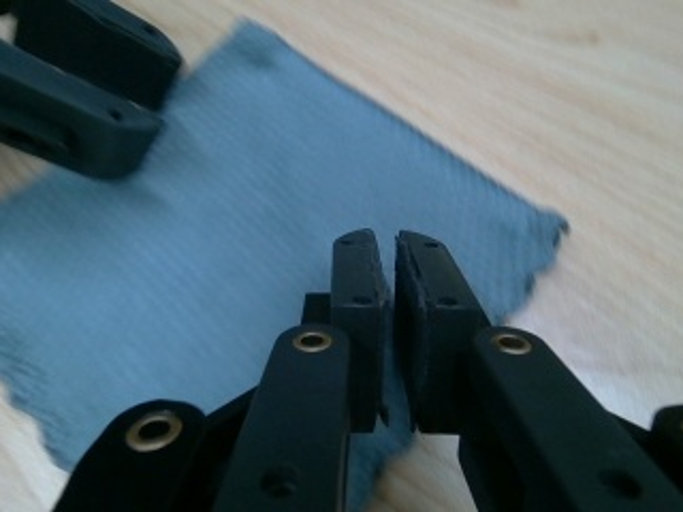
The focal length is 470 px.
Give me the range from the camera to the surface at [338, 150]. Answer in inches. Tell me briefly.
Estimated at 5.6 inches.
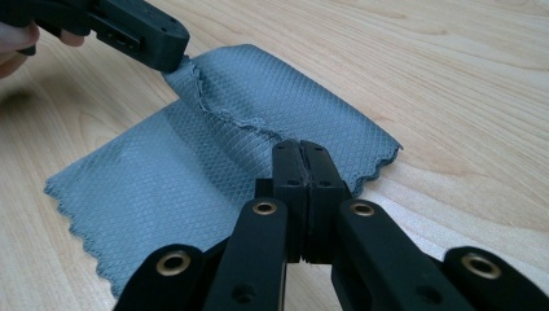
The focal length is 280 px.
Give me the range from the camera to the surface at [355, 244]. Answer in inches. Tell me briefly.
Estimated at 2.4 inches.
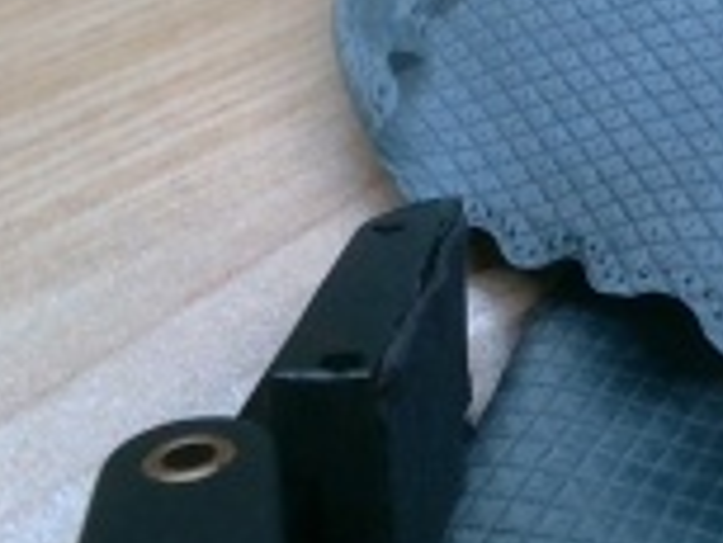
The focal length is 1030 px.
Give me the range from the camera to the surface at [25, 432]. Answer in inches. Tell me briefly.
Estimated at 4.5 inches.
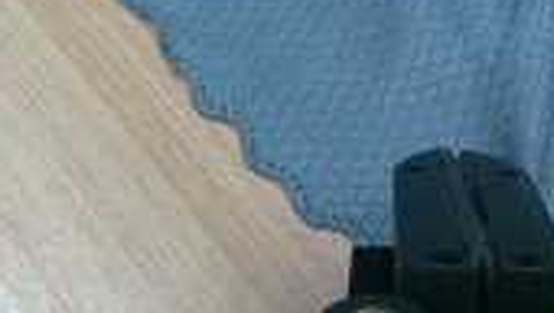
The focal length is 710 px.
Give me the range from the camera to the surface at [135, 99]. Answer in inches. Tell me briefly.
Estimated at 5.1 inches.
